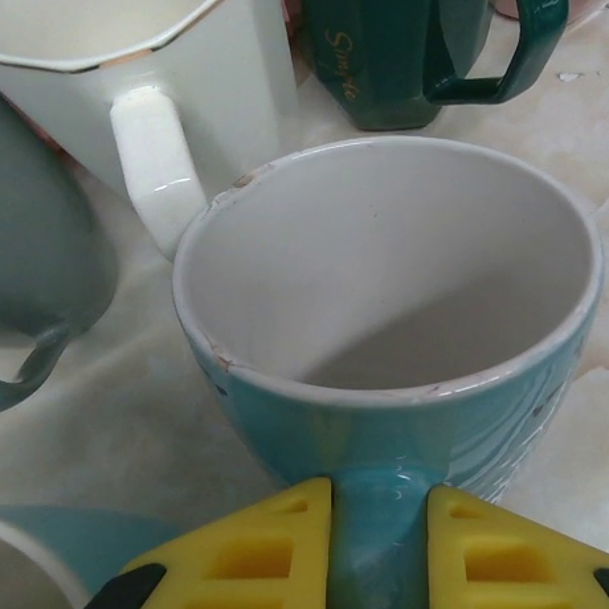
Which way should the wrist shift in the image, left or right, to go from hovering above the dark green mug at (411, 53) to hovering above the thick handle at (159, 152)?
left
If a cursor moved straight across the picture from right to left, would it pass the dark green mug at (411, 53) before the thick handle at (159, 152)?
yes
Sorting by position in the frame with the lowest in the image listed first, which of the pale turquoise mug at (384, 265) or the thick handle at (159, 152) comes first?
the pale turquoise mug
